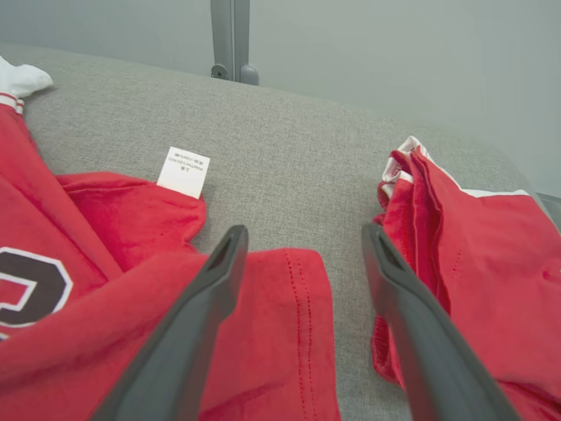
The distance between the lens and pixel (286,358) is 13.2 cm.
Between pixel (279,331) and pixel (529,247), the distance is 18.0 cm.
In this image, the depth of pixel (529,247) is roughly 18.4 cm.
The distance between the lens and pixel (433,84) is 58.9 cm.
